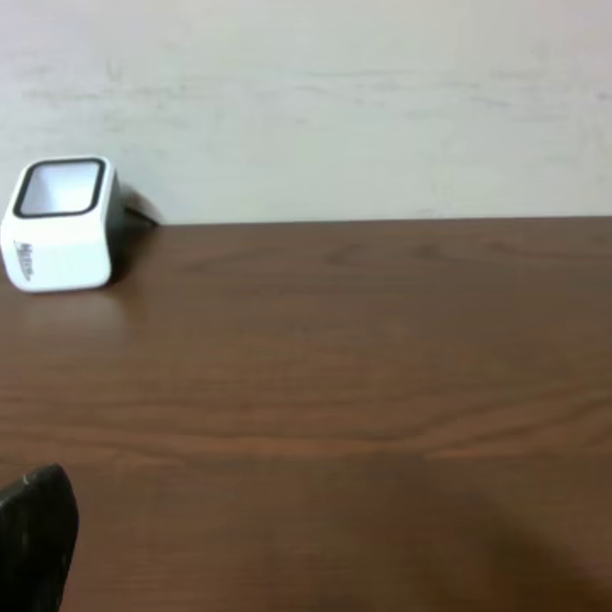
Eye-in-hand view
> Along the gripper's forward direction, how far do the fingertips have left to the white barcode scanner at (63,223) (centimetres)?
Approx. 37.4 cm.
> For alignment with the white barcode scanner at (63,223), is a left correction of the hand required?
Yes.
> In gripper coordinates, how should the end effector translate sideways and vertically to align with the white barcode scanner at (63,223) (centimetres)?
23.8 cm left, then 5.9 cm down.
